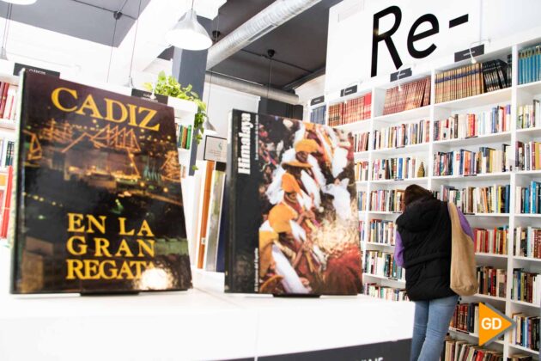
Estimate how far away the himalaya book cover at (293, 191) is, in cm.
73.5
